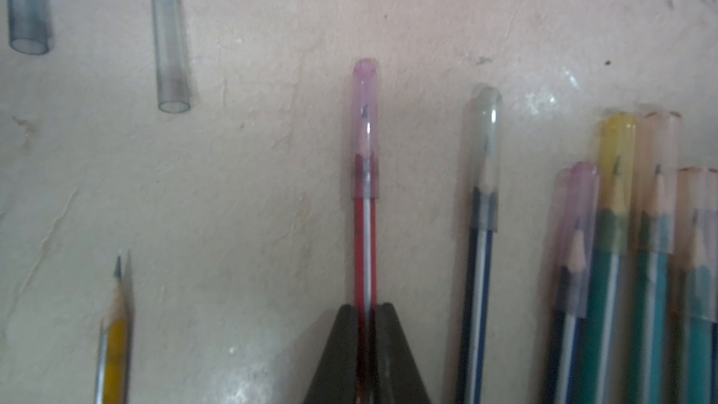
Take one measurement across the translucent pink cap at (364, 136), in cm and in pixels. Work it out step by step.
Real size ≈ 5.0 cm
Opposite edges: (364, 59), (365, 197)
Apparent size = √((365 − 364)² + (197 − 59)²) = 138 px
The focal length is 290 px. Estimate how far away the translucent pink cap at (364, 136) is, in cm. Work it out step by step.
Depth = focal length × real size ÷ apparent size = 290 × 5.0 ÷ 138 = 10.5 cm
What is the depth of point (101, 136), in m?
0.110
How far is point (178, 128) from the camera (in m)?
0.110
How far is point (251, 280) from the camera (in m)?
0.101
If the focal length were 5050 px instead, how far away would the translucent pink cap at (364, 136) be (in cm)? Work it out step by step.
Depth = focal length × real size ÷ apparent size = 5050 × 5.0 ÷ 138 = 183.0 cm
